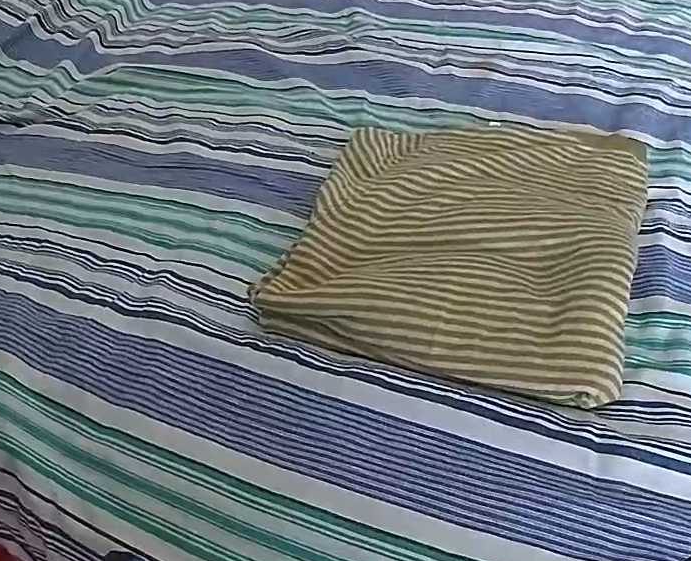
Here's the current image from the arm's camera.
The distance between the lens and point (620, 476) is 294 mm.
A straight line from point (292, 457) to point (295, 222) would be 204 mm long.
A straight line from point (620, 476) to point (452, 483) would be 92 mm long.
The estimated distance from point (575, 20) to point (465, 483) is 631 mm.
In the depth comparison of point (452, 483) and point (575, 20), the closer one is point (452, 483).
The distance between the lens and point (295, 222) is 477 mm.
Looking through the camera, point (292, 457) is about 331 mm away.
